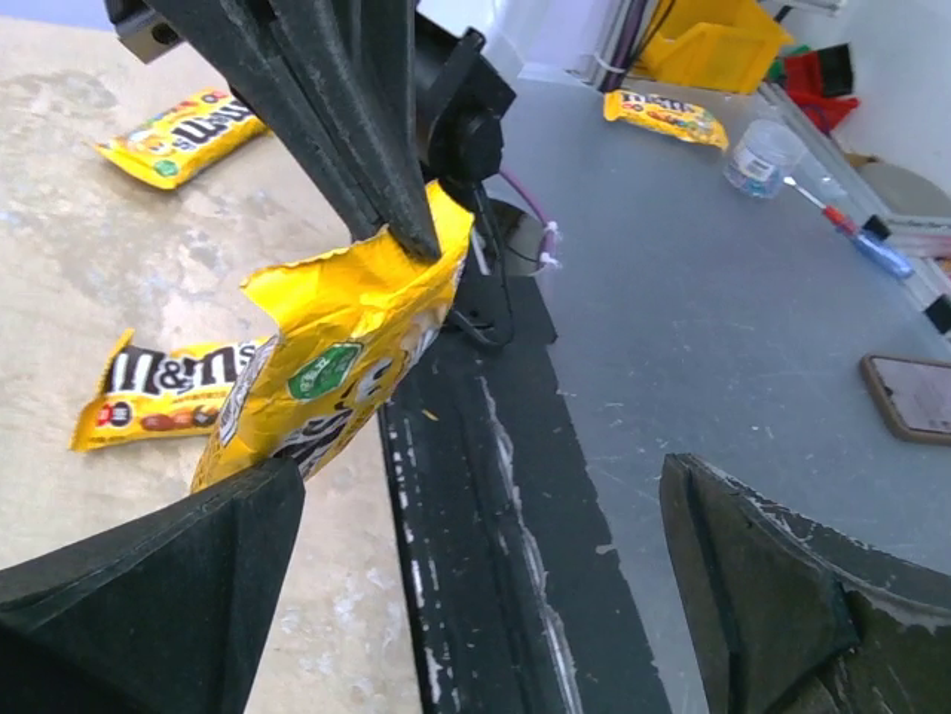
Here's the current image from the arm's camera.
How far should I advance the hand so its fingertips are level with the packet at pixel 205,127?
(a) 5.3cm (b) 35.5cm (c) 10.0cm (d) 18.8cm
b
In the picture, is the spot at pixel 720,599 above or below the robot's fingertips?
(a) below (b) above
a
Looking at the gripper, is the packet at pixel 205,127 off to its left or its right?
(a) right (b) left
b
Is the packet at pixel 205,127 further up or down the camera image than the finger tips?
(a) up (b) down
a
